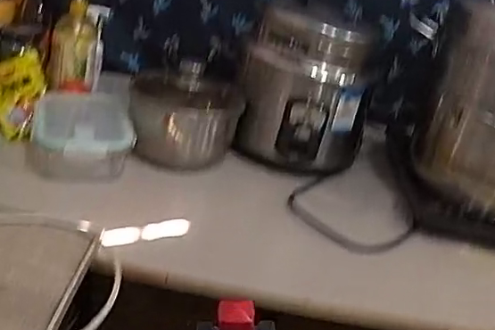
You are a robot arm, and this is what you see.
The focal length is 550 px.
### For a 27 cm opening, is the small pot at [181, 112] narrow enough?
Yes.

